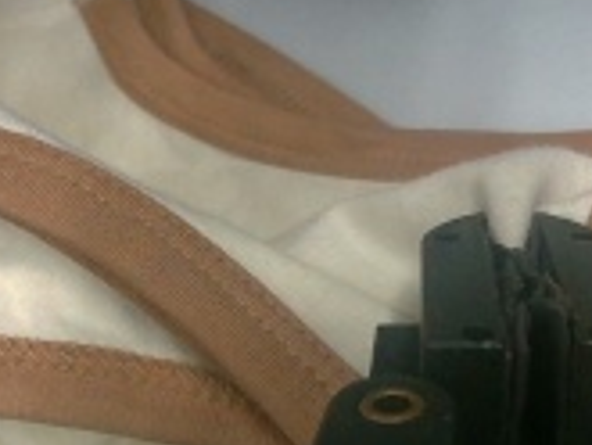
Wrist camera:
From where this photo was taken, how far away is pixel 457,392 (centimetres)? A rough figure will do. 8 centimetres
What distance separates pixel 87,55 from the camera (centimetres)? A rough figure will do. 19 centimetres
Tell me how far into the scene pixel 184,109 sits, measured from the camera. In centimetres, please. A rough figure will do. 17 centimetres
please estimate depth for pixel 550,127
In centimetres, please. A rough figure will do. 15 centimetres
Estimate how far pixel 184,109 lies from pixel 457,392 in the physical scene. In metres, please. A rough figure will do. 0.11 metres
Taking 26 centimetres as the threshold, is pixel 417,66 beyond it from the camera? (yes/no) no
